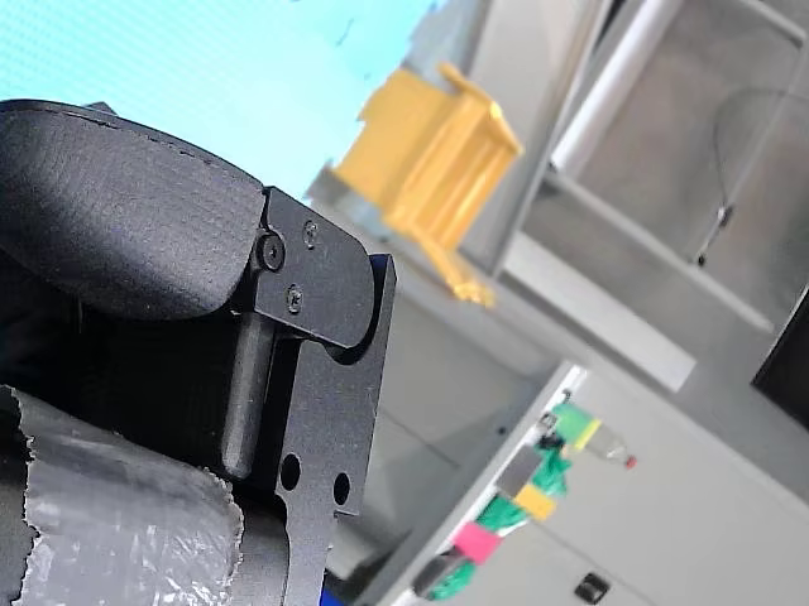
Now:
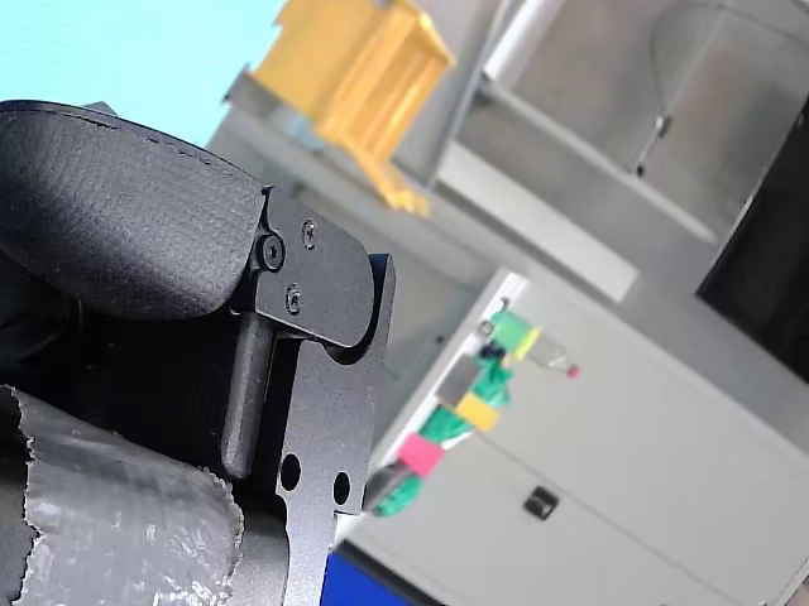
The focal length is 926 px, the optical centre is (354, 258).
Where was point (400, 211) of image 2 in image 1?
[466, 302]
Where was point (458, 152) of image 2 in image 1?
[523, 242]
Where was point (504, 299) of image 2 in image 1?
[566, 391]
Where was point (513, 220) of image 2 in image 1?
[576, 311]
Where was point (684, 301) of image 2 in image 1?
[741, 390]
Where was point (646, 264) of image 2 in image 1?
[704, 354]
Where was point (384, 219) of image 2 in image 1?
[451, 310]
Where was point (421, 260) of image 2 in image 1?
[486, 352]
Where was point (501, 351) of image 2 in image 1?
[560, 441]
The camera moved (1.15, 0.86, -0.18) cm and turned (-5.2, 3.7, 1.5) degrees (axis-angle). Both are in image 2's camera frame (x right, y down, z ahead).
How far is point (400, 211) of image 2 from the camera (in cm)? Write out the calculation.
Match in image 1: (466, 302)
Lens distortion: small
Without the rotation = (466, 302) rotated by (5.2, -3.7, -1.5) degrees = (406, 216)
Shift in x = 406 - 400 = 6 px, too small to triangulate
Estimated depth ≈ 147.3 cm
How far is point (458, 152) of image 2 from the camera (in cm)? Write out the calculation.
Match in image 1: (523, 242)
Lens distortion: small
Without the rotation = (523, 242) rotated by (5.2, -3.7, -1.5) degrees = (461, 154)
Shift in x = 461 - 458 = 3 px, too small to triangulate
Estimated depth ≈ 215.6 cm
